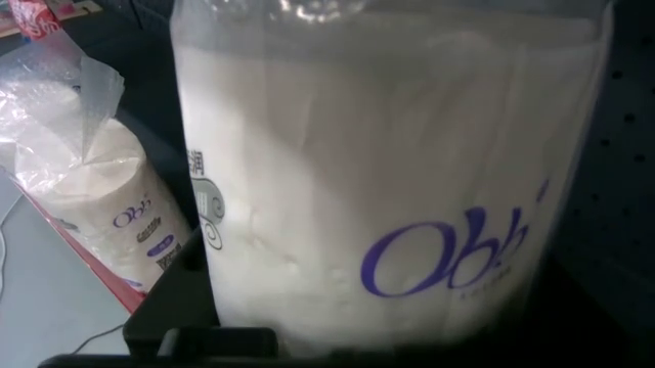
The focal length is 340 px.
In this photo, of the spot at (602, 290) and the spot at (96, 323), the more distant one is the spot at (96, 323).
The estimated depth of the spot at (42, 260) from the camera is 129.1 centimetres.
The depth gap between the spot at (625, 92) and the farther spot at (158, 140) is 23.1 centimetres.
Of the spot at (61, 65) and the spot at (30, 222), the one nearer the lens is the spot at (61, 65).
Going straight from the spot at (602, 290) to the spot at (30, 222) covers 180.9 centimetres.
